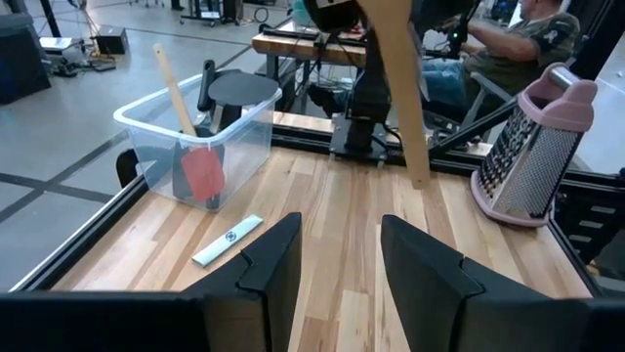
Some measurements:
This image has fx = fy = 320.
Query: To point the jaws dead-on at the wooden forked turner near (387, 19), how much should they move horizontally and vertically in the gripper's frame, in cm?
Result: right: 3.3 cm; up: 8.1 cm
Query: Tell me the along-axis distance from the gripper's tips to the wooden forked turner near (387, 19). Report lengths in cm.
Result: approximately 11.4 cm
